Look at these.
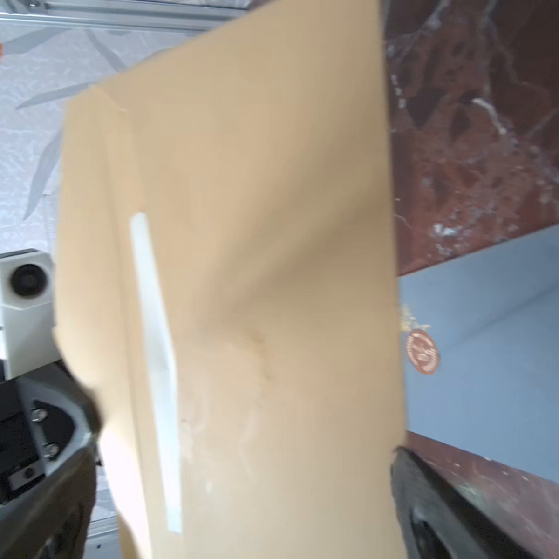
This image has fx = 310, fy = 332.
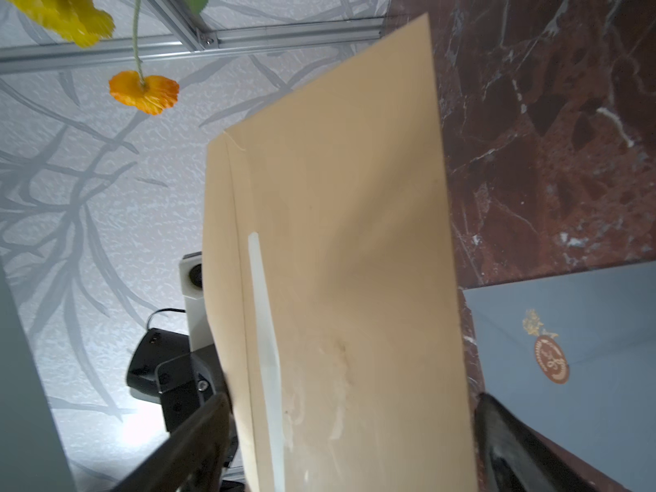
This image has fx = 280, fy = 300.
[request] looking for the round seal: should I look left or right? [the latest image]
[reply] right
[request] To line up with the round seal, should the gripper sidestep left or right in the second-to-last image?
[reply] right
